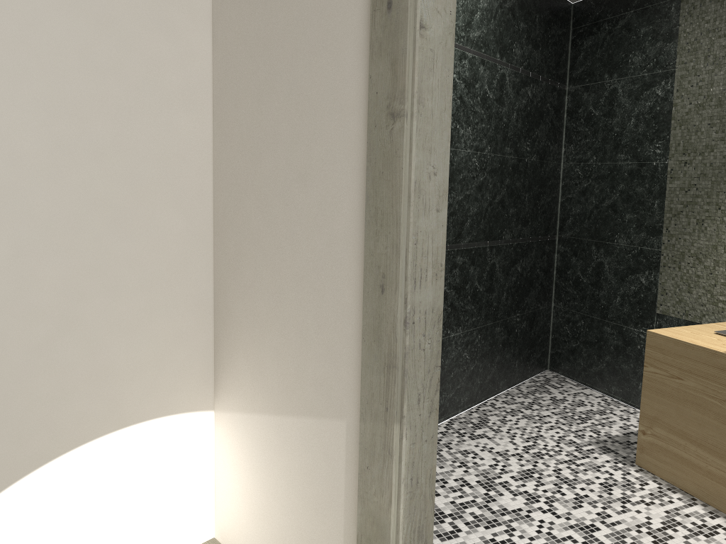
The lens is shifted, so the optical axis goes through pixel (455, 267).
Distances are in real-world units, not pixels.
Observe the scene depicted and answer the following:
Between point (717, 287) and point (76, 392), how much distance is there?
124 inches

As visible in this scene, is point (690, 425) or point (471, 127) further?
point (471, 127)

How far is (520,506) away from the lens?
2.79 metres

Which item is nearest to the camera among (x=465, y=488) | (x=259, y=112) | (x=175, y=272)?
(x=259, y=112)

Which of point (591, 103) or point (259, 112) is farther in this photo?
point (591, 103)

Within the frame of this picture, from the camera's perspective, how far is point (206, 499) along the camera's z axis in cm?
239

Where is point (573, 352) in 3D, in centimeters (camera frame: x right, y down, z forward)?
(89, 64, 467)

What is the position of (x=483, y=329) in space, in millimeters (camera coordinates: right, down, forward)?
(181, 401, 4027)

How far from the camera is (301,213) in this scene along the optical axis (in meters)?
1.87

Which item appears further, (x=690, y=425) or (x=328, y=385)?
(x=690, y=425)

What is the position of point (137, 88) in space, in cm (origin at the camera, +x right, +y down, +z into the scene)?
(-103, -58, 200)

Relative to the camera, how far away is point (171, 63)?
6.85 ft

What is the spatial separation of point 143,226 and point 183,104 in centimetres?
44

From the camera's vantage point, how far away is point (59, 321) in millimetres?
1883

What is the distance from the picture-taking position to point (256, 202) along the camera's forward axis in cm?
206

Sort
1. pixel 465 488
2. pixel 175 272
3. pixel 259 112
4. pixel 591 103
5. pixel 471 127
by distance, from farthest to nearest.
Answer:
pixel 591 103 > pixel 471 127 > pixel 465 488 > pixel 175 272 > pixel 259 112

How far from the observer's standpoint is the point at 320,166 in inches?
70.5

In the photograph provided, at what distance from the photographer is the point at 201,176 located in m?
2.23

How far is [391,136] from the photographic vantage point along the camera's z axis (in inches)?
60.8

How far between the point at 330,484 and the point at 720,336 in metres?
2.15

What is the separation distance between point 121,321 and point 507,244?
2598 mm

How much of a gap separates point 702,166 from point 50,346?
10.8 ft

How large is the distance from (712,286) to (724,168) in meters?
0.68
